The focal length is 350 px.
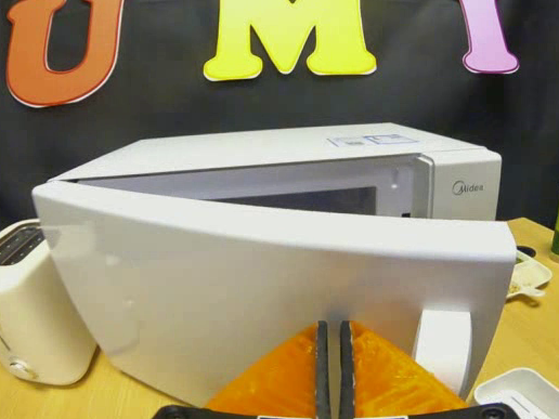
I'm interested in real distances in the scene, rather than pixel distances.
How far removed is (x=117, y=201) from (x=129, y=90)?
1.653 feet

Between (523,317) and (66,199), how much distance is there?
0.489 metres

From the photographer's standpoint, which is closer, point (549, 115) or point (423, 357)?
point (423, 357)

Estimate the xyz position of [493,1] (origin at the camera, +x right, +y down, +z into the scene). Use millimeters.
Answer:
(504, -580, 582)

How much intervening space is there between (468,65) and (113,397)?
92.2 cm

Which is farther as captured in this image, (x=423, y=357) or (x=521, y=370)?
(x=521, y=370)

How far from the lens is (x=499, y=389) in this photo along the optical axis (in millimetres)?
230

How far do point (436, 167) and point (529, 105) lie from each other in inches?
26.66

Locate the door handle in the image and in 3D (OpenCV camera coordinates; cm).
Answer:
(443, 345), at (5.9, 6.1, 11.2)

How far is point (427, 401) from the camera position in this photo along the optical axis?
8.0 cm

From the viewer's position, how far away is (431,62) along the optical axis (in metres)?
0.640

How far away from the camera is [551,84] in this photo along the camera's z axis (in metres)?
0.622

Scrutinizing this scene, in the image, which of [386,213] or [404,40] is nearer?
[386,213]

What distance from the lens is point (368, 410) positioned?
8.0cm

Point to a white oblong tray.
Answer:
(548, 416)

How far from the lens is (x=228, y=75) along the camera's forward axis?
2.014 feet

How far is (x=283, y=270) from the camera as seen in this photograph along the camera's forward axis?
0.477 feet

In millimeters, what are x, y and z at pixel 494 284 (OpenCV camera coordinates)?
(82, 36, 115)

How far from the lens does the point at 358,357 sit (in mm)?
112

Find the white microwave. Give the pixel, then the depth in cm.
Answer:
[304, 162], 26.3 cm

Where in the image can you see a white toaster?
[18, 303]
